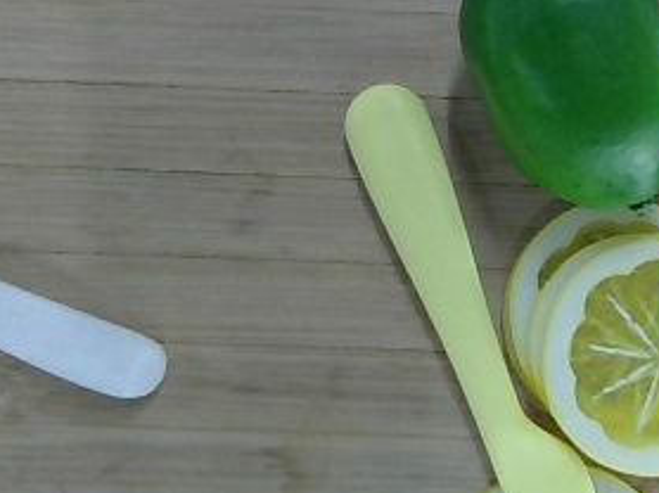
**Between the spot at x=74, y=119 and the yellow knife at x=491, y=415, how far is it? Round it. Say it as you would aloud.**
thirteen centimetres

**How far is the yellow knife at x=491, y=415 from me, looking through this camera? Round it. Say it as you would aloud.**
twenty-eight centimetres

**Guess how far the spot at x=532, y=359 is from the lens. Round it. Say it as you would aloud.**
twenty-seven centimetres

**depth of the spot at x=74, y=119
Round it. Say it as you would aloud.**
thirty centimetres

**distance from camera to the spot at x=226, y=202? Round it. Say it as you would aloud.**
thirty centimetres

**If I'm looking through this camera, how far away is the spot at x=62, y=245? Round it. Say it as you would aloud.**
thirty centimetres

